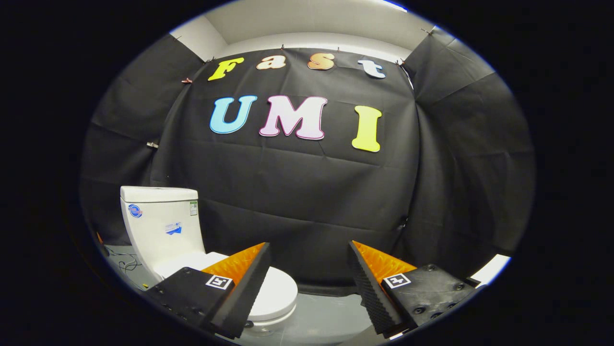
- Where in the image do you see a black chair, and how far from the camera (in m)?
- I'd need a view that shows the black chair, and this one doesn't.
